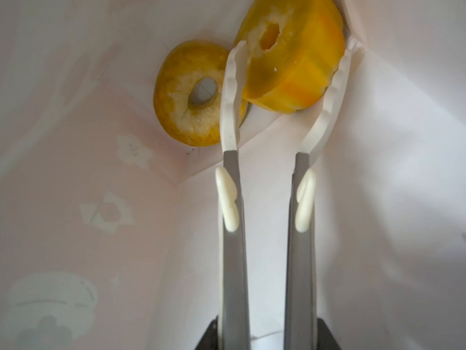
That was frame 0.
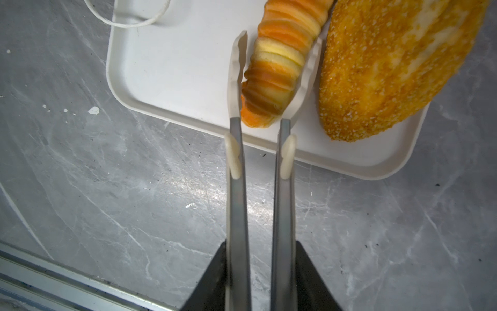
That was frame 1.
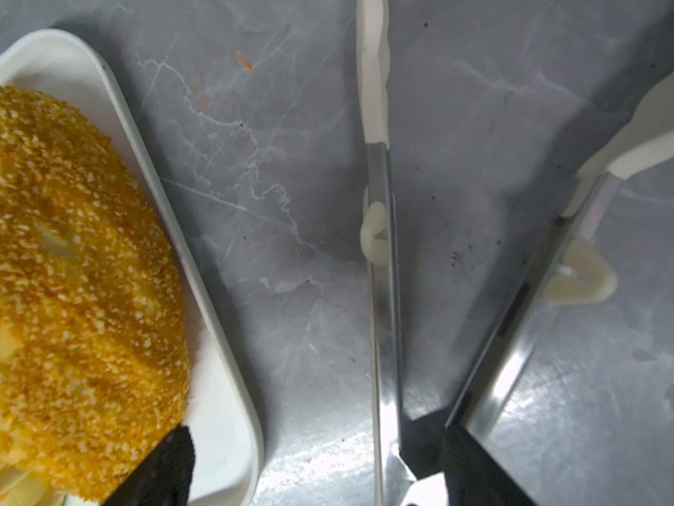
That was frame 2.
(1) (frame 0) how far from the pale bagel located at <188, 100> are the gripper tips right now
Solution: 187 millimetres
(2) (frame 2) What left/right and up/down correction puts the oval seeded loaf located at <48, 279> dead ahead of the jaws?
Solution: left 82 millimetres, up 30 millimetres
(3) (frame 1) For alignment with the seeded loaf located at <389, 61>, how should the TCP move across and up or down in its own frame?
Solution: right 87 millimetres, up 84 millimetres
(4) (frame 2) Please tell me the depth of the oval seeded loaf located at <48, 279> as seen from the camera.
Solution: 108 millimetres
